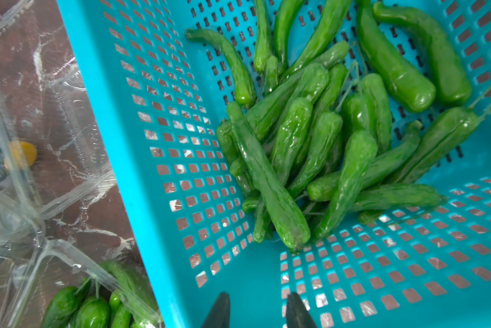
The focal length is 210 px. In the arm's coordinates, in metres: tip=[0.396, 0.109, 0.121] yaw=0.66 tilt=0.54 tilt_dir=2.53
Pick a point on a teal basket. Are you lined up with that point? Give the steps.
Teal basket: at (144, 135)
Going straight down, the gripper lands at: (275, 252)
Offset right in the image ≈ -0.070 m
Offset up in the image ≈ 0.077 m
Image right, in the arm's axes = (cos(yaw), sin(yaw)) = (cos(0.66), sin(0.66)) = (0.790, 0.613)
Image up, in the arm's axes = (-sin(yaw), cos(yaw)) = (-0.613, 0.790)
Move = offset right × image right + offset up × image up = -0.070 × (0.790, 0.613) + 0.077 × (-0.613, 0.790) = (-0.103, 0.018) m
Target = tip + move = (0.396, 0.109) + (-0.103, 0.018) = (0.293, 0.127) m
Distance to move = √((-0.103)² + 0.018²) = 0.105 m
Lined up (within 0.02 m)? 0.105 ≥ 0.02, so no
